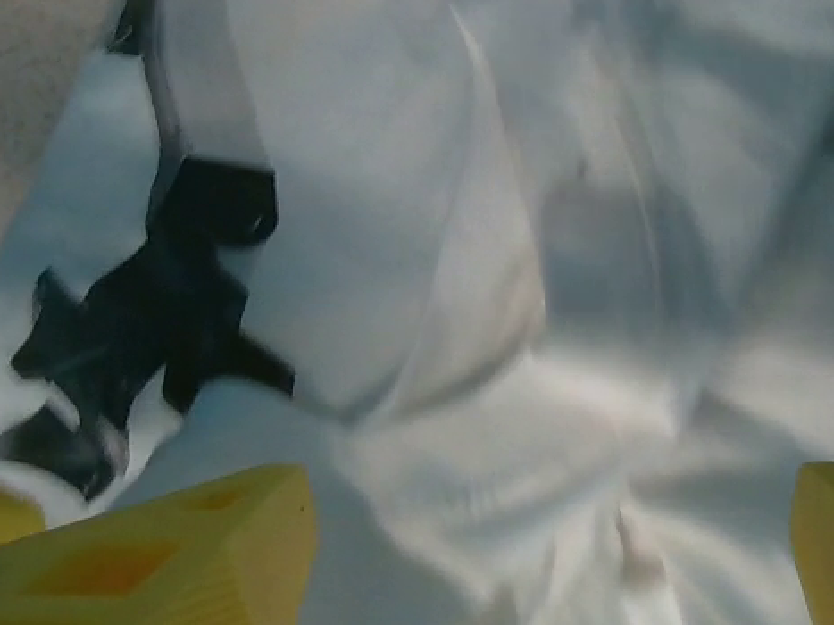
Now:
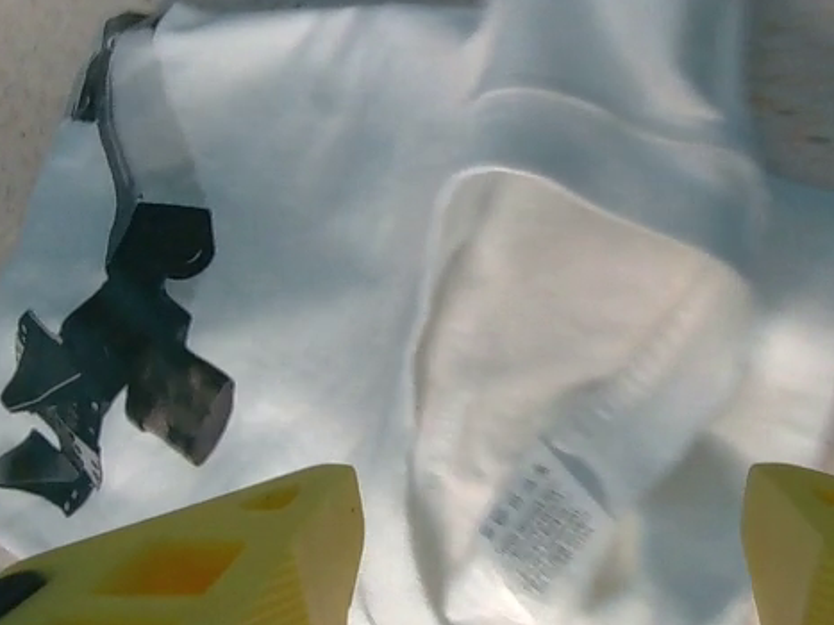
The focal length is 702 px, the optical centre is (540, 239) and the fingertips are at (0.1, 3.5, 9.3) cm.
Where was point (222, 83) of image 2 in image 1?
[297, 25]
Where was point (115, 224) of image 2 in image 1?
[157, 177]
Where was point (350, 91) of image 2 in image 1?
[453, 47]
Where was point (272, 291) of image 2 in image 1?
[349, 272]
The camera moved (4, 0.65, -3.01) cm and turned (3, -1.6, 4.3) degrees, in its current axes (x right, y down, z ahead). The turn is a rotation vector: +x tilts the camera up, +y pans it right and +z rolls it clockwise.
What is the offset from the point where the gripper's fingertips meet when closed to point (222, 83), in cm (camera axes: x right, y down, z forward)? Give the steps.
In image 1: (297, 25)
Lens distortion: small
With the camera's turn undone = (297, 25) rotated by (-3, 1.6, -4.3) degrees = (308, 84)
Shift in x = 308 - 222 = 86 px
Pixels from centre = 308 - 540 = -232 px
Depth = (focal length × move right - pixels from centre × move ahead) / shift = (702 × 4 - (-232) × (-3.01)) / 86 = (2808 - 698.32) / 86 = 2109.68 / 86 = 24.5 cm
Right of the camera = (x - centre x) × depth / focal length = (222 - 540) × 24.5 / 702 = -11.1 cm
Down from the camera = (y - centre y) × depth / focal length = (83 - 239) × 24.5 / 702 = -5.4 cm
From the fingertips = (right, down, depth) - fingertips = (-11.1, -5.4, 24.5) - (0.1, 3.5, 9.3) = (-11.2, -8.9, 15.2) cm
Would the fingertips close on that exact spot? no
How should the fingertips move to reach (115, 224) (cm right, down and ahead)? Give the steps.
In image 1: (157, 177)
Lens distortion: small
With the camera's turn undone = (157, 177) rotated by (-3, 1.6, -4.3) degrees = (181, 242)
Shift in x = 181 - 115 = 66 px
Pixels from centre = 181 - 540 = -359 px
Depth = (focal length × move right - pixels from centre × move ahead) / shift = (702 × 4 - (-359) × (-3.01)) / 66 = (2808 - 1080.59) / 66 = 1727.41 / 66 = 26.2 cm
Right of the camera ≈ -16.1 cm
Down from the camera ≈ -0.6 cm
From the fingertips = (right, down, depth) - fingertips = (-16.1, -0.6, 26.2) - (0.1, 3.5, 9.3) = (-16.2, -4.1, 16.9) cm
Would the fingertips close on that exact spot? no
